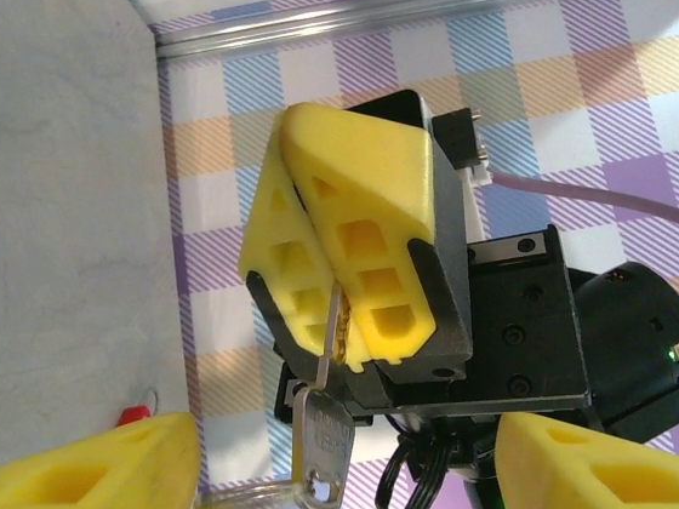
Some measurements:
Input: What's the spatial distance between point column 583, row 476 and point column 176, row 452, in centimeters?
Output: 6.5 cm
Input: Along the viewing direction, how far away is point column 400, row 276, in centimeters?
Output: 10.7 cm
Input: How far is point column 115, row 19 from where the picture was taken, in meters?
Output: 0.555 m
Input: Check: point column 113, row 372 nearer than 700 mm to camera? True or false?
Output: true
